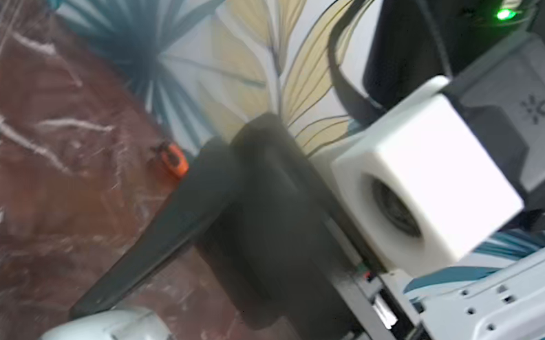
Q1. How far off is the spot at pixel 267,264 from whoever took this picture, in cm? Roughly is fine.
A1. 19 cm or so.

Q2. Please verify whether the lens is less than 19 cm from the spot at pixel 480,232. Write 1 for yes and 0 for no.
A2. 1

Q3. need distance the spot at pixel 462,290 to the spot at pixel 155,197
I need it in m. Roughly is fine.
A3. Best guess: 0.35 m.

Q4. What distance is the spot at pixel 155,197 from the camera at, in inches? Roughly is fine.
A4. It's about 22 in away.

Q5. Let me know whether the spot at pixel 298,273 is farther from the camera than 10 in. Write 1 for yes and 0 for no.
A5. 0

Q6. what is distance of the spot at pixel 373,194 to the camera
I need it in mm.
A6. I'd estimate 117 mm.

